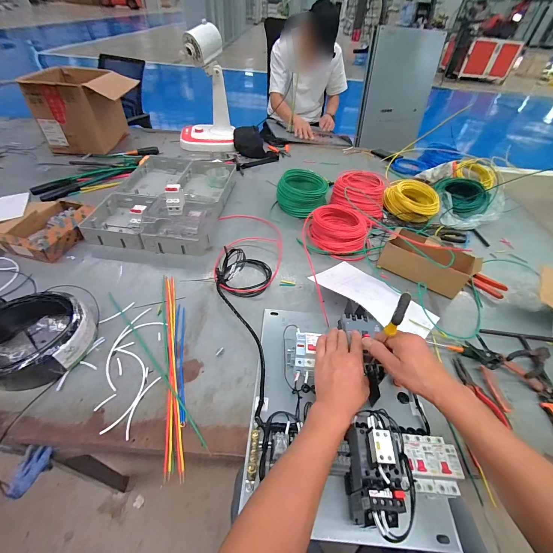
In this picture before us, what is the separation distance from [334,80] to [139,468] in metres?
2.22

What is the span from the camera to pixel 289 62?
5.351 feet

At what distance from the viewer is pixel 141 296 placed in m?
0.70

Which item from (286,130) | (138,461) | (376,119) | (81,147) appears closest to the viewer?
(138,461)

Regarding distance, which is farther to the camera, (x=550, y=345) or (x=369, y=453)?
(x=550, y=345)

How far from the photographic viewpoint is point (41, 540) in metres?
0.82

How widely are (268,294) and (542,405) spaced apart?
24.50 inches

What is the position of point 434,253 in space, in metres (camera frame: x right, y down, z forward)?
(0.428, -0.064, 0.762)

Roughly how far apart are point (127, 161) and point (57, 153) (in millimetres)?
317

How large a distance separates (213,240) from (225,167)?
39.9 cm

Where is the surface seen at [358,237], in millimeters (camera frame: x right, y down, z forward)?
(247, -115, 842)

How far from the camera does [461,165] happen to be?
4.132 feet

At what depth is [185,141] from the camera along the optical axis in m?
1.34

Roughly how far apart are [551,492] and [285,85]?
75.27 inches

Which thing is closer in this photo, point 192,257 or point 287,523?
point 287,523

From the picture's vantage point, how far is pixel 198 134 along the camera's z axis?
1355 mm

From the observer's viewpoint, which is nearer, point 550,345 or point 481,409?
point 481,409

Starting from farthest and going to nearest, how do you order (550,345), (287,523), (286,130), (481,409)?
(286,130) → (550,345) → (481,409) → (287,523)

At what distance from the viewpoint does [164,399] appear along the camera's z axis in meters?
0.53

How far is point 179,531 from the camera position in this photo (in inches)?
34.05

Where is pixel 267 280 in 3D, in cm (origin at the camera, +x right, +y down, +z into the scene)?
(-2.4, 1.0, 75.7)

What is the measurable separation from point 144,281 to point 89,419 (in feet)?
1.11

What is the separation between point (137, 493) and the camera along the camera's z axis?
0.90 m
